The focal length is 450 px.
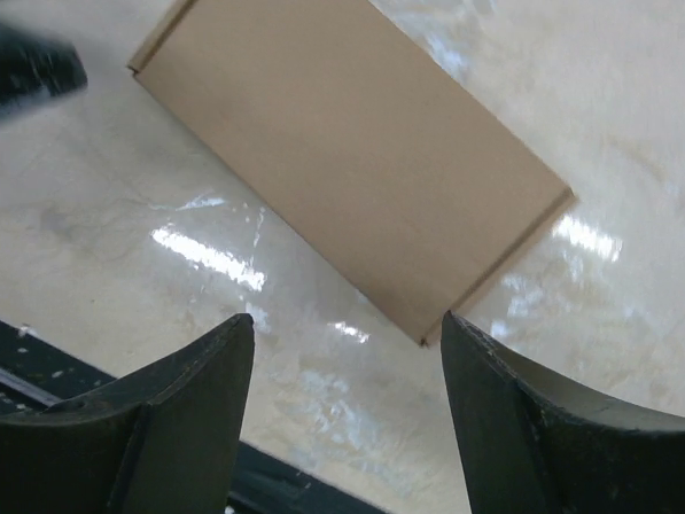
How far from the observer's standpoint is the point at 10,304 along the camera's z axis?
10.76 inches

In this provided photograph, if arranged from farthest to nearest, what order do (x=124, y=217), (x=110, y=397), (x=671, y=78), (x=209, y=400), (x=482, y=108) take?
(x=124, y=217) → (x=671, y=78) → (x=482, y=108) → (x=209, y=400) → (x=110, y=397)

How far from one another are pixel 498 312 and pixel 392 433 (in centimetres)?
9.0

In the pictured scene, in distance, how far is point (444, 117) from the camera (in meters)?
0.186

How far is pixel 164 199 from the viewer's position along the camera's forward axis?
0.257 metres

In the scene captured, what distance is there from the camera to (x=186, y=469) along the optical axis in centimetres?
8.8

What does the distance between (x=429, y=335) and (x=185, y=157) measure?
0.541 feet

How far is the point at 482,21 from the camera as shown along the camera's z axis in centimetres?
23.0

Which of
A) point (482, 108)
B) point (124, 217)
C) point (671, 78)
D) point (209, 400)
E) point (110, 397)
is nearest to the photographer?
point (110, 397)

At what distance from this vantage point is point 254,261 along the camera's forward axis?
25.4cm

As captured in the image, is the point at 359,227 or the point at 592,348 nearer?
the point at 359,227

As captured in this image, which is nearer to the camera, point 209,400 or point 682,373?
point 209,400

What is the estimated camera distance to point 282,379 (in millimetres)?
257

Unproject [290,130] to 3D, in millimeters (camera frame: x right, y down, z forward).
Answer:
(-22, -55, 196)

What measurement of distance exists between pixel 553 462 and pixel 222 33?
7.84 inches

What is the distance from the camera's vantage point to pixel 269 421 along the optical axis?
26.0 centimetres

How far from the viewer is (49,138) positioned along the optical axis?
26.2 centimetres

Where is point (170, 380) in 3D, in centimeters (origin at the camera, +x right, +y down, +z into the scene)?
(-3.4, 2.4, 8.9)

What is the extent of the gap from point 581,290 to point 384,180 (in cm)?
12.6

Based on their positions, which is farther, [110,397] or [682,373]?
[682,373]

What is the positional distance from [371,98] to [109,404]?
6.11 inches

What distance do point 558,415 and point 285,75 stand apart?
0.567 feet

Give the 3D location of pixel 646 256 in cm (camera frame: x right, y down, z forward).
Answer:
(15.8, 0.0, 22.9)
